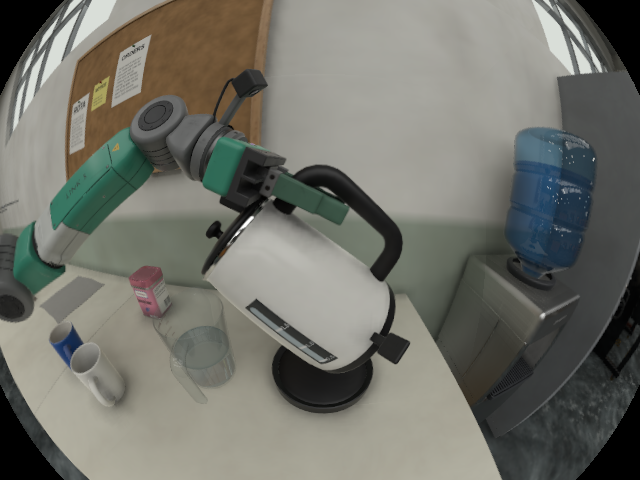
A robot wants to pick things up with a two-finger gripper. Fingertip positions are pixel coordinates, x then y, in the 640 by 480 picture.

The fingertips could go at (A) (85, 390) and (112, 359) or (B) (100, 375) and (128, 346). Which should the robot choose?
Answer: A

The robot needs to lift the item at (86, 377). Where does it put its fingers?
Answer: [[85, 392], [114, 362]]

